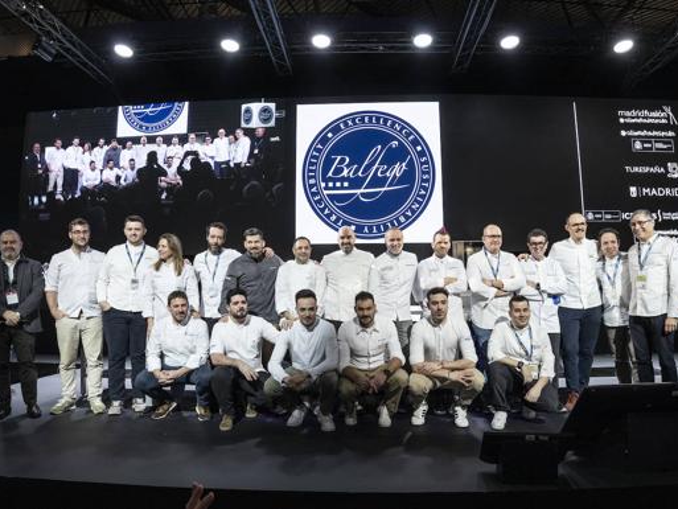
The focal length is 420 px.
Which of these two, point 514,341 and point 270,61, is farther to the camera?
point 270,61

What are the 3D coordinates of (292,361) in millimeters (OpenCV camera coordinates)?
(-371, 864, 3369)

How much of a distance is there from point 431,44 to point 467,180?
1.89 meters

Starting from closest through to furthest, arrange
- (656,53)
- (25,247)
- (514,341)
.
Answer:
(514,341), (656,53), (25,247)

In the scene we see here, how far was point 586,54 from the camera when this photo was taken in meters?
5.68

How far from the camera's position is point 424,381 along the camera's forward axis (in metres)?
3.12

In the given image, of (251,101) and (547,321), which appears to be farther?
(251,101)

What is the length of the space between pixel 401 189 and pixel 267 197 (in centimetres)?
189

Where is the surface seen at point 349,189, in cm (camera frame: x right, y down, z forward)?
(15, -91, 582)

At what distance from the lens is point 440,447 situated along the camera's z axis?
8.60 ft

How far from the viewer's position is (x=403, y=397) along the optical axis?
355cm

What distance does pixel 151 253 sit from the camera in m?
3.80

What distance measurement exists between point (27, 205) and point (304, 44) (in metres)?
4.79

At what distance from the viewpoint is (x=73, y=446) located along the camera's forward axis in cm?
276

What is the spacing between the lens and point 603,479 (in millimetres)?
2076

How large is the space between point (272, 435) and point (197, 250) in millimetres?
3758

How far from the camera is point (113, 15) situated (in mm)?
8182

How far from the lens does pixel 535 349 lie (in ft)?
10.7

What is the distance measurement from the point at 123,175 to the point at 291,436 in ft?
16.3

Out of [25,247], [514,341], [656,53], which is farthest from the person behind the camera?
[25,247]

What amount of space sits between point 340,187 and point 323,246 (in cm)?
87

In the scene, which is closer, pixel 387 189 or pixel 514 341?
pixel 514 341

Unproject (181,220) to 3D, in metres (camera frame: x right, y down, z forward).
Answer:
(-2.28, -0.50, 6.08)
